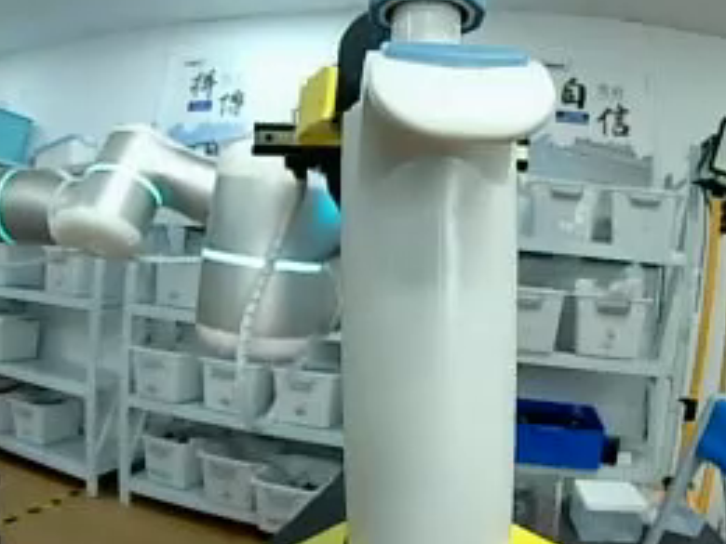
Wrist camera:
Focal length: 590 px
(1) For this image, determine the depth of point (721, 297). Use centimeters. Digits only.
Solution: 235
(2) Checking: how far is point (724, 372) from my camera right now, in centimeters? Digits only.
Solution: 201
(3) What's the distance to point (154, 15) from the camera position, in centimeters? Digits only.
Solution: 319
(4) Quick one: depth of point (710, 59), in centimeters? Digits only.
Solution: 247
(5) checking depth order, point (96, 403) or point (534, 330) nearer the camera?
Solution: point (534, 330)
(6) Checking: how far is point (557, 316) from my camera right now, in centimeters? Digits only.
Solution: 202
